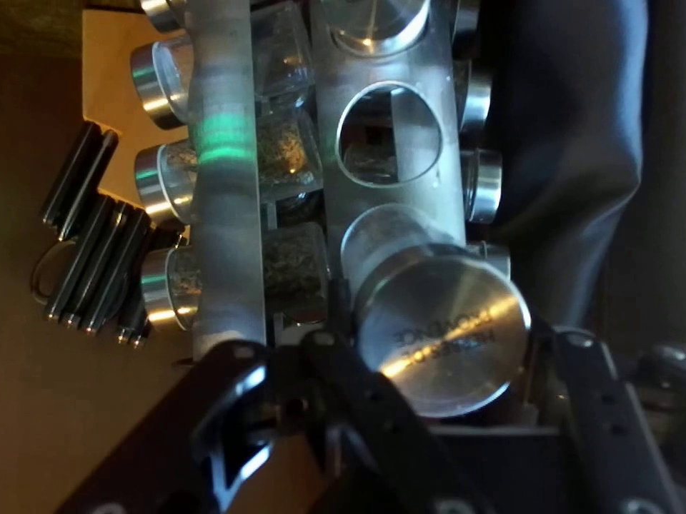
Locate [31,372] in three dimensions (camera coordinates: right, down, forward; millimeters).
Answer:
(-317, 118, 521)

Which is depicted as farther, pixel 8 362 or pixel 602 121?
pixel 8 362

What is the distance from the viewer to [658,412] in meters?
0.12

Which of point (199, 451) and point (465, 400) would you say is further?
point (465, 400)

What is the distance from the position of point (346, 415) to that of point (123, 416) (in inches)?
20.28

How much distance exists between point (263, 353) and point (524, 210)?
10.93 inches

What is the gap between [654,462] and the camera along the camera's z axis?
80mm

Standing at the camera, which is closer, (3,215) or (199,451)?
(199,451)

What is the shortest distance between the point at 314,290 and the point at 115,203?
0.36 metres

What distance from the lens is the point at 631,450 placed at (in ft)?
0.28

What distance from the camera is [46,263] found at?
1.700ft

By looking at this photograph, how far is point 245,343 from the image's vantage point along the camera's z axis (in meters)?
0.12

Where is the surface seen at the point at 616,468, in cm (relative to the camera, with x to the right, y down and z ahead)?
(4.0, 3.1, 7.8)

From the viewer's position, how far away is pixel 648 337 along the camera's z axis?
1.155 ft

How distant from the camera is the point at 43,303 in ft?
1.67

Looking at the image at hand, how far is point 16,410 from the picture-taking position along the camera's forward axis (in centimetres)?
51.5

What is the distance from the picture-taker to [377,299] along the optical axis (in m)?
0.14

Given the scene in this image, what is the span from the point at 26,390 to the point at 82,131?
0.880 feet

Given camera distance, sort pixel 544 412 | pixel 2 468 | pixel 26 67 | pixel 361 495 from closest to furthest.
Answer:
pixel 361 495 → pixel 544 412 → pixel 2 468 → pixel 26 67

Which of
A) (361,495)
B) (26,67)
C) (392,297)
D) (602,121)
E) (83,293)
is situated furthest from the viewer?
(26,67)

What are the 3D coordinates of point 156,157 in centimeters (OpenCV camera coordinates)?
(-7.5, -4.0, 20.9)

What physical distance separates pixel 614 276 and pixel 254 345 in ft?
1.06

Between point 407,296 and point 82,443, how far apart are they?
0.51 metres
